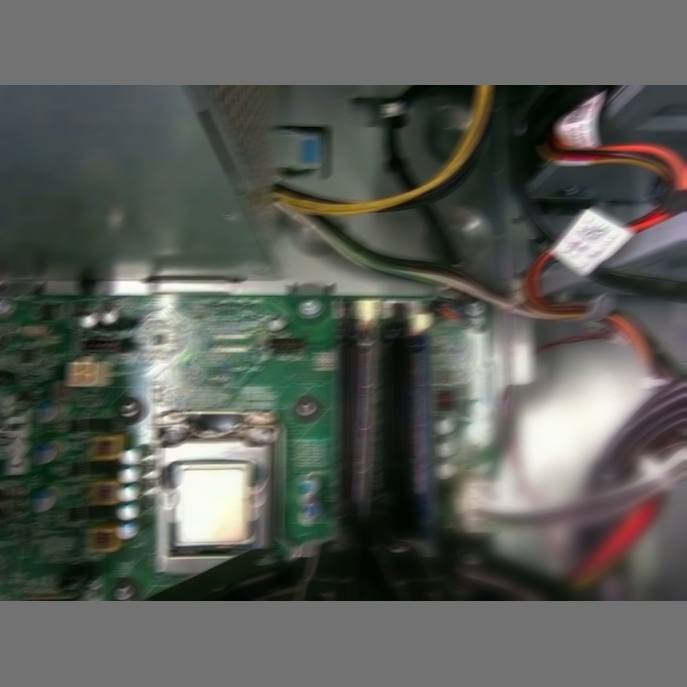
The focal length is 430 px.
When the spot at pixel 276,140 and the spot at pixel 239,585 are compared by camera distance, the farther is the spot at pixel 276,140.
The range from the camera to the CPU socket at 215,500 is 173 millimetres.
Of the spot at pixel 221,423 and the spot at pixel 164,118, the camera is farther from the spot at pixel 221,423.
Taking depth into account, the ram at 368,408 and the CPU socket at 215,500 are 73 millimetres apart.
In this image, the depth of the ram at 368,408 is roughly 170 millimetres.
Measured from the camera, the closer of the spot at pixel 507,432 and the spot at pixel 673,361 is the spot at pixel 673,361.
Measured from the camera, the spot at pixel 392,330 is 176 millimetres away.
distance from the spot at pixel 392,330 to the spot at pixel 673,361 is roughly 103 millimetres
